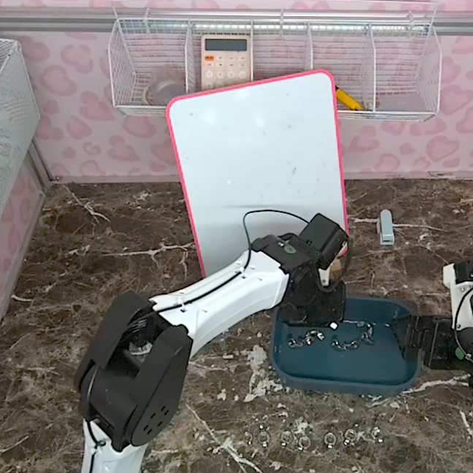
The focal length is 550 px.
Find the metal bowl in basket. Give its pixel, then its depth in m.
(162, 91), 0.948 m
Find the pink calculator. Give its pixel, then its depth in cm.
(225, 57), 96.2 cm
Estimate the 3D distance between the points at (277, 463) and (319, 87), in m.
0.602
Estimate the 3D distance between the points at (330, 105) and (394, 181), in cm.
37.8
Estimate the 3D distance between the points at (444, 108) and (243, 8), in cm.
46.9
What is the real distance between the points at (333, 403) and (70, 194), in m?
0.729
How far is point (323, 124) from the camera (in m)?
0.911
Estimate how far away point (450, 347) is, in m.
0.709
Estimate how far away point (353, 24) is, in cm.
96.1
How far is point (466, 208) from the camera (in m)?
1.180
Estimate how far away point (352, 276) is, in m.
1.064
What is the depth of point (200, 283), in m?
0.599
